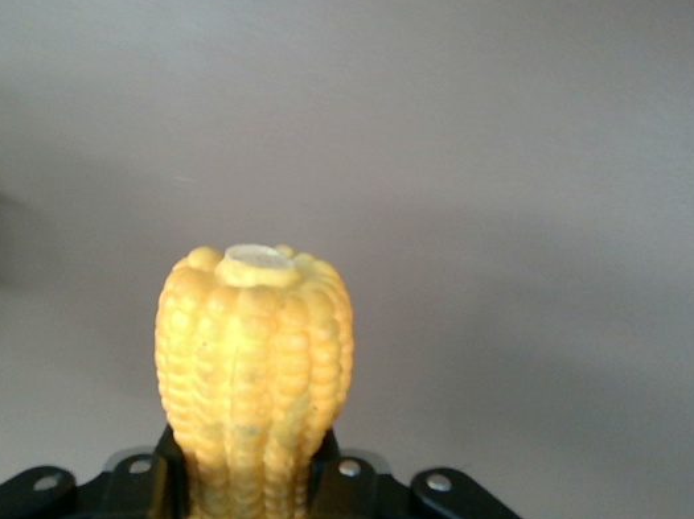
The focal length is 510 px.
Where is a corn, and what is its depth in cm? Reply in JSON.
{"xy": [253, 325], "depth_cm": 11.8}
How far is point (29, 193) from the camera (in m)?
0.341
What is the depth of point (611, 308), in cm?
30.4
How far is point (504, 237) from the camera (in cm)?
30.3
